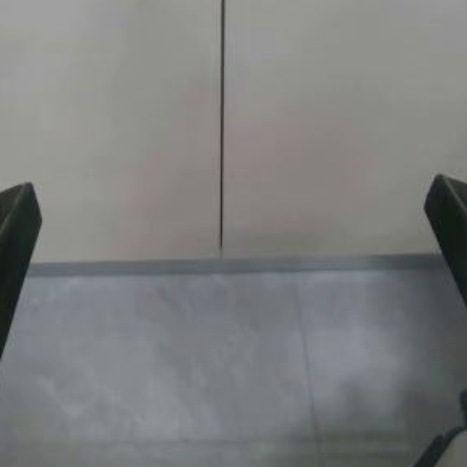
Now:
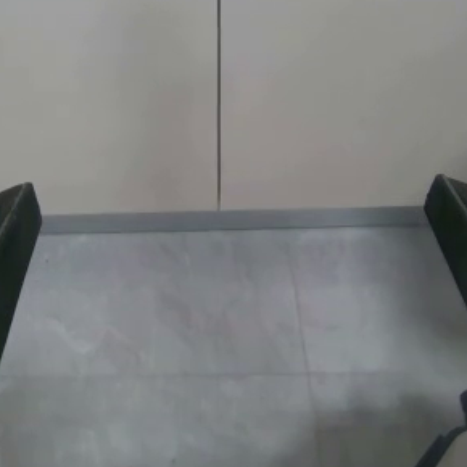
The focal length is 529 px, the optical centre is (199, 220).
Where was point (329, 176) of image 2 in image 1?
[341, 224]
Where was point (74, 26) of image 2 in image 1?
[58, 74]
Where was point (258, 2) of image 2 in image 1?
[266, 48]
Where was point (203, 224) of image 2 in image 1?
[204, 266]
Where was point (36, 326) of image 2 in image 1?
[23, 382]
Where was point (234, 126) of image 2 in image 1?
[238, 175]
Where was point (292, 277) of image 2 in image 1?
[300, 327]
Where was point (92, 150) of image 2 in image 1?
[81, 200]
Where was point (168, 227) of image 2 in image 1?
[166, 270]
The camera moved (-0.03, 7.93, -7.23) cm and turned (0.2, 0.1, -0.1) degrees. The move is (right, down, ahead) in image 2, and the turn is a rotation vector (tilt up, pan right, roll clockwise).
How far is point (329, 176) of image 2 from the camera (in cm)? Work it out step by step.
In image 1: (341, 224)
Lens distortion: small
Without the rotation = (341, 224) rotated by (-0.2, -0.1, 0.1) degrees = (340, 226)
Shift in y = 226 − 176 = 50 px
Pixels from centre = 226 − 220 = 6 px
Depth = (focal length × move down − pixels from centre × move ahead) / shift = (529 × 7.93 − 6 × (-7.23)) / 50 = (4194.97 − (-43.38)) / 50 = 4238.35 / 50 = 84.8 cm
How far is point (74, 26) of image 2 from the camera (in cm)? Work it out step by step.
In image 1: (58, 74)
Lens distortion: small
Without the rotation = (58, 74) rotated by (-0.2, -0.1, 0.1) degrees = (57, 76)
Shift in y = 76 − 26 = 50 px
Pixels from centre = 76 − 220 = -144 px
Depth = (focal length × move down − pixels from centre × move ahead) / shift = (529 × 7.93 − (-144) × (-7.23)) / 50 = (4194.97 − 1041.12) / 50 = 3153.85 / 50 = 63.1 cm
